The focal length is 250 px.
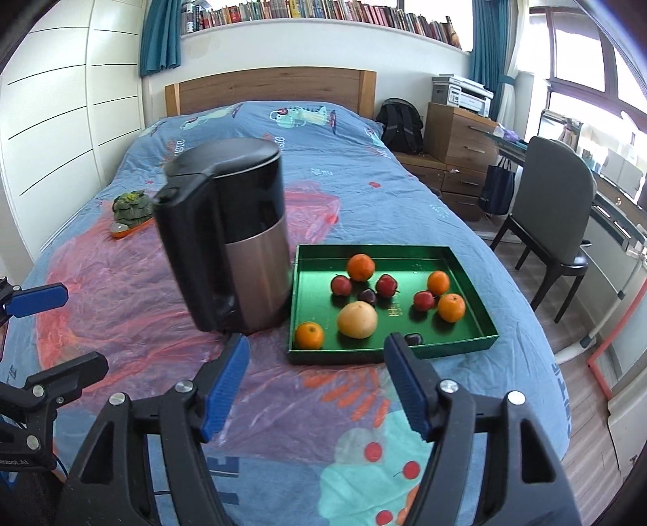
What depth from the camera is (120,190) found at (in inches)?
30.51

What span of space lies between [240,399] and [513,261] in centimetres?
180.3

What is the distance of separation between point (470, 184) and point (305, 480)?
1941 mm

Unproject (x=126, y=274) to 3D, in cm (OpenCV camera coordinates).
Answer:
(-38.1, 0.6, 39.7)

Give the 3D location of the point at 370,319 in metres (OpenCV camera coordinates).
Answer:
(0.070, 0.061, 0.309)

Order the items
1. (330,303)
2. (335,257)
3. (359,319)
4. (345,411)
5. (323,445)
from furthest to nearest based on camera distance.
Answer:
(335,257) > (330,303) > (359,319) > (345,411) > (323,445)

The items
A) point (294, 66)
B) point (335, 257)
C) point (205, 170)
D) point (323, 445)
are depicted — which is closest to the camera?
point (205, 170)

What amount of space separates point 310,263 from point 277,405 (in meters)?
0.260

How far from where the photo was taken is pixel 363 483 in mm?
180

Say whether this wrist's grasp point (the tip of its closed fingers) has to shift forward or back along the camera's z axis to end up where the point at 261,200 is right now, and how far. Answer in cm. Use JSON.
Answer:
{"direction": "forward", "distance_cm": 9.9}

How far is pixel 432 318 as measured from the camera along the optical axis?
345 millimetres

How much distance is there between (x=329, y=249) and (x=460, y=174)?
1.563 metres

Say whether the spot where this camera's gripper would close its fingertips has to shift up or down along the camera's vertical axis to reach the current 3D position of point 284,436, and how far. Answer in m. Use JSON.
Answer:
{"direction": "down", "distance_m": 0.136}

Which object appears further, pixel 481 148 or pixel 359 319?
pixel 481 148

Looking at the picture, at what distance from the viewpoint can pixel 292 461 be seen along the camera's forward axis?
198 mm

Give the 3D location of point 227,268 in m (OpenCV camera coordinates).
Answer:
(-0.092, -0.003, 0.248)

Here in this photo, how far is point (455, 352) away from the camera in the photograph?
29.0 centimetres

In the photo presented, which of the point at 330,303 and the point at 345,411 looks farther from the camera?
the point at 330,303

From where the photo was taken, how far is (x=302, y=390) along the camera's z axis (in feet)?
0.835

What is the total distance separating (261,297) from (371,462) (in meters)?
0.231

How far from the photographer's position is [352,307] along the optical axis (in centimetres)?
31.6

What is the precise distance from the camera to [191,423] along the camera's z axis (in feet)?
0.199

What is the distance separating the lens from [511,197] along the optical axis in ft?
4.210

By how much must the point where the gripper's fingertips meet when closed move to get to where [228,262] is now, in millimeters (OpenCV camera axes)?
(-91, -46, 118)

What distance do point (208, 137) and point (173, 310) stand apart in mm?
1047

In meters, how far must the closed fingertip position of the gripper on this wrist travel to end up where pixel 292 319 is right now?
0.189

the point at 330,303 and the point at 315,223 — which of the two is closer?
the point at 330,303
